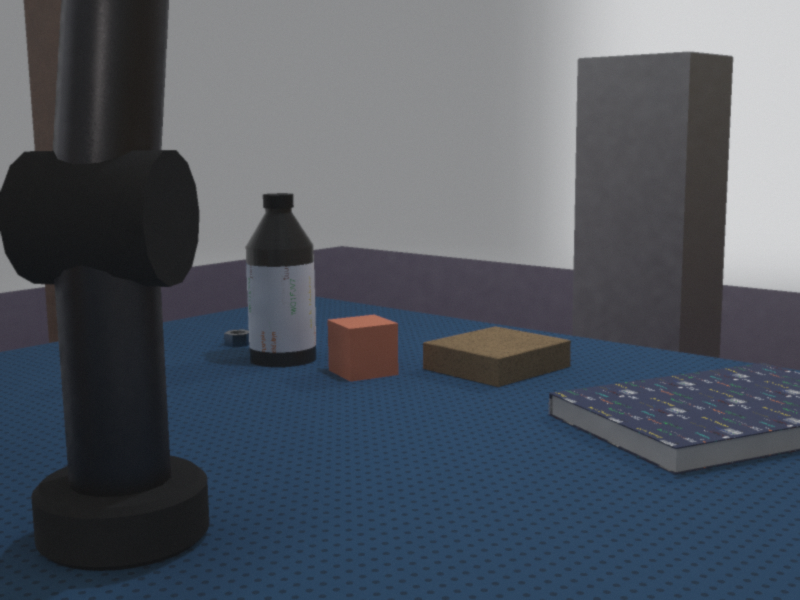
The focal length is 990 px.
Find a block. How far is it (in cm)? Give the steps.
Position in the image: (363, 347)
Edge pixels: (328, 348), (397, 348)
Size in the image = 397 − 328 = 69 px
True size ≈ 6.7 cm
Depth = focal length × true size ÷ size in the image = 990 × 6.7 ÷ 69 = 96.1 cm
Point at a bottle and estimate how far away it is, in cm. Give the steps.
Position in the image: (280, 288)
Edge pixels: (278, 193), (283, 366)
Size in the image = √((283 − 278)² + (366 − 193)²) = 173 px
True size ≈ 16.8 cm
Depth = focal length × true size ÷ size in the image = 990 × 16.8 ÷ 173 = 96.1 cm
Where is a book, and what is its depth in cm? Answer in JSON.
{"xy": [691, 416], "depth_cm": 72.6}
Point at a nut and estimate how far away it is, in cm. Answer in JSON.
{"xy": [236, 338], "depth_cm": 105.5}
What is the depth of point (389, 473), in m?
0.67
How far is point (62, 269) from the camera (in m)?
0.52
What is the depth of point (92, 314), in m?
0.52
